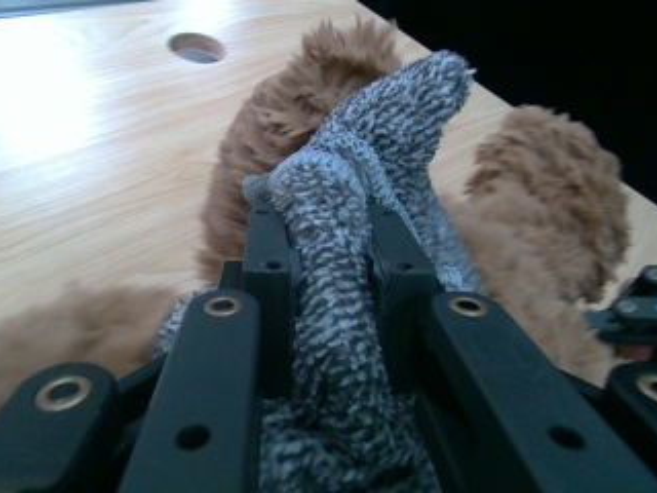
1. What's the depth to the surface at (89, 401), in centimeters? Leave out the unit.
5.7
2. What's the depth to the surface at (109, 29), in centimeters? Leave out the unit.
35.8
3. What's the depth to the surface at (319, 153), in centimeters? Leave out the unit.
11.1
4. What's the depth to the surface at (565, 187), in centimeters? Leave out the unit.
18.2
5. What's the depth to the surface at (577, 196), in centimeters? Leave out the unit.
18.0
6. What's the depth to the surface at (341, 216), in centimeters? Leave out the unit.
9.9
